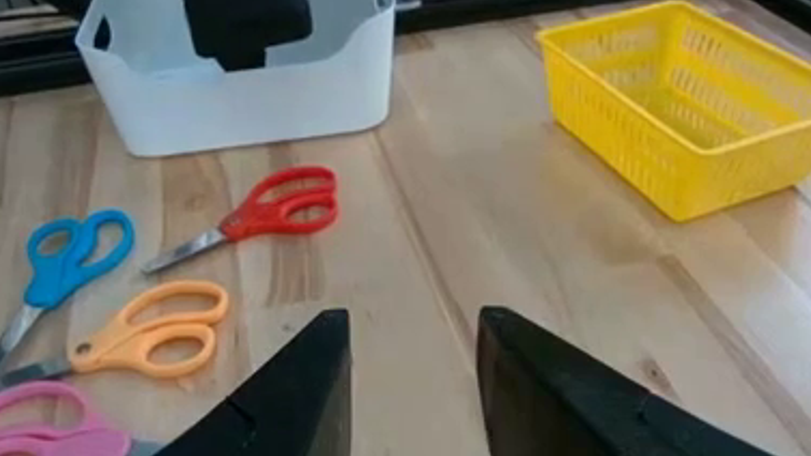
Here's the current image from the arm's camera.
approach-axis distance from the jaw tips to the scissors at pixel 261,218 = 27.7 centimetres
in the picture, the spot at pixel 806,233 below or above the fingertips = above
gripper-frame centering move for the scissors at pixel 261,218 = left: 6.7 centimetres / down: 7.9 centimetres
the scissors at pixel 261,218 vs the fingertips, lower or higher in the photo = higher
